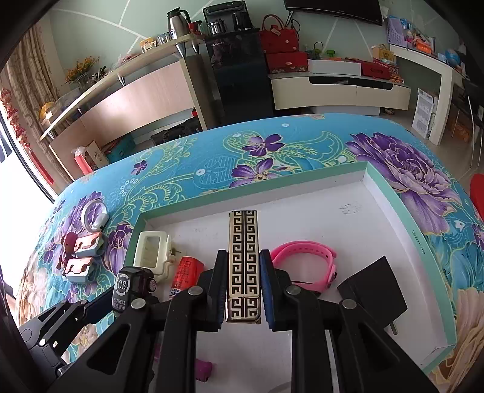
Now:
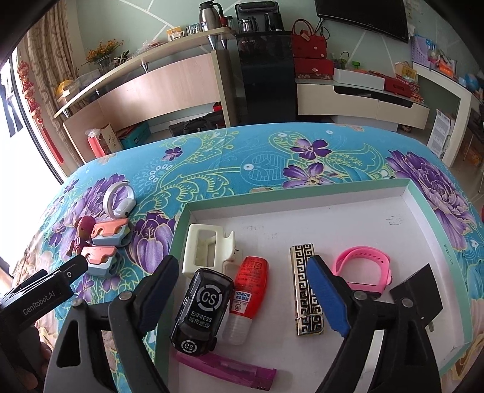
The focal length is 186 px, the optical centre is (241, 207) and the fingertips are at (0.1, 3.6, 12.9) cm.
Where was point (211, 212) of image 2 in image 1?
[164, 219]
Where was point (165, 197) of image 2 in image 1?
[131, 209]
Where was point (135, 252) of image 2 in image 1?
[108, 260]
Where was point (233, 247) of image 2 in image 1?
[170, 249]
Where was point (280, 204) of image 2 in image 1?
[224, 205]
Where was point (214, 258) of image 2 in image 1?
[157, 260]
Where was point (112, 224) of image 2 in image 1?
[89, 238]
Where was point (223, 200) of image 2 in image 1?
[171, 207]
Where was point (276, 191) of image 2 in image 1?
[219, 192]
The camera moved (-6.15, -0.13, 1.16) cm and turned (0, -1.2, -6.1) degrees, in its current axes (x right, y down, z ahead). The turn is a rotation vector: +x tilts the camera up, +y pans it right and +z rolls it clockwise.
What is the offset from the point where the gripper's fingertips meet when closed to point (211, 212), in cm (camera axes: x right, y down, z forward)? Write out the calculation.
Match in image 1: (164, 219)
Lens distortion: too large to triangulate
Estimated depth ≈ 20.8 cm
Right of the camera = (x − centre x) × depth / focal length = (211 − 241) × 20.8 / 186 = -3.4 cm
Down from the camera = (y − centre y) × depth / focal length = (212 − 207) × 20.8 / 186 = 0.6 cm
From the fingertips = (right, down, depth) − fingertips = (-3.4, 0.6, 20.8) − (0.1, 3.6, 12.9) = (-3.5, -3.0, 7.9) cm
Between the fingers? no
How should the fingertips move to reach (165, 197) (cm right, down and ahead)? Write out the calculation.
Match in image 1: (131, 209)
Lens distortion: too large to triangulate
Estimated depth ≈ 25.8 cm
Right of the camera ≈ -11.1 cm
Down from the camera ≈ -1.6 cm
From the fingertips = (right, down, depth) − fingertips = (-11.1, -1.6, 25.8) − (0.1, 3.6, 12.9) = (-11.2, -5.2, 12.9) cm
Between the fingers? no
